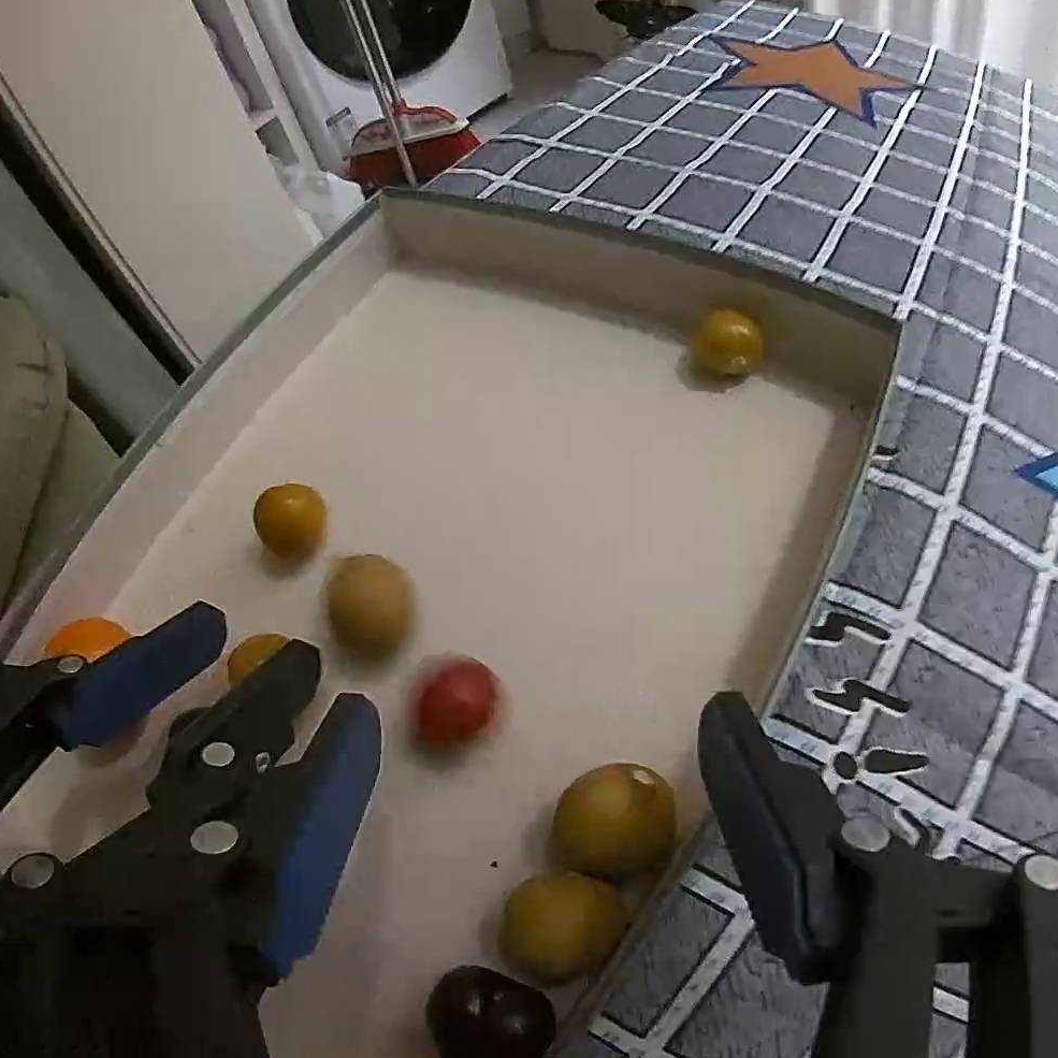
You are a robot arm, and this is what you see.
**Width of the red fruit located at [460, 691] greater than 0.0088 m? (Y/N)**
Y

**Estimate depth: the shallow white tray. (in m) Reply in plain English.**
About 0.187 m.

**How far does the large orange located at [84, 638] lie from the point of view of this shot (m)? Reply in plain English.**
Approximately 0.165 m.

**Say the depth of the red fruit located at [460, 691]. (in m) Reply in plain English.**
The red fruit located at [460, 691] sits about 0.155 m away.

